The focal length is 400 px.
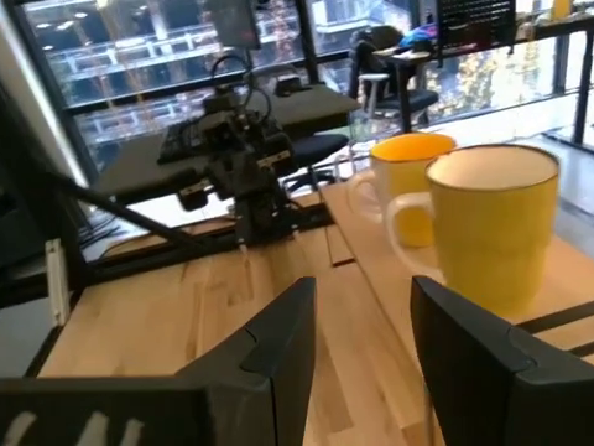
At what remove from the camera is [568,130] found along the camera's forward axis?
10.780ft

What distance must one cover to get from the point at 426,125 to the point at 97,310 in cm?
375.5

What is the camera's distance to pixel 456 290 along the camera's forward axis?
0.31m

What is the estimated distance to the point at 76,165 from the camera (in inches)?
148.54

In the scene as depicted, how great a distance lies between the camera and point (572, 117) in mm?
3571

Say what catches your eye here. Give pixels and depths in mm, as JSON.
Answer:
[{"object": "orange mug", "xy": [408, 174], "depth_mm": 376}, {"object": "yellow mug", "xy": [490, 229], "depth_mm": 265}]

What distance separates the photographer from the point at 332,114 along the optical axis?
112.9 cm

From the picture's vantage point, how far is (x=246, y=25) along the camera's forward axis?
3.598 ft

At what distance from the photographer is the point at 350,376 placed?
1.551 feet

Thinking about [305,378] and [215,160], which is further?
[215,160]

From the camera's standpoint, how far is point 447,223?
0.28m

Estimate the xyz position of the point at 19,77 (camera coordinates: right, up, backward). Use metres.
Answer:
(-2.153, 1.132, -3.285)

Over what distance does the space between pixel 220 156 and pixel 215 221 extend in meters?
0.36

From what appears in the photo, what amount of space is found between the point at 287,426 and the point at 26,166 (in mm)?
767

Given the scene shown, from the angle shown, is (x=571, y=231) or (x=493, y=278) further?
(x=571, y=231)

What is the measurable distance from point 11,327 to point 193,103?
3.34m

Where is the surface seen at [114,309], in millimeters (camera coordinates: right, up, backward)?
(-308, -146, -705)

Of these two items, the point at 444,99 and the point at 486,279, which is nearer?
the point at 486,279
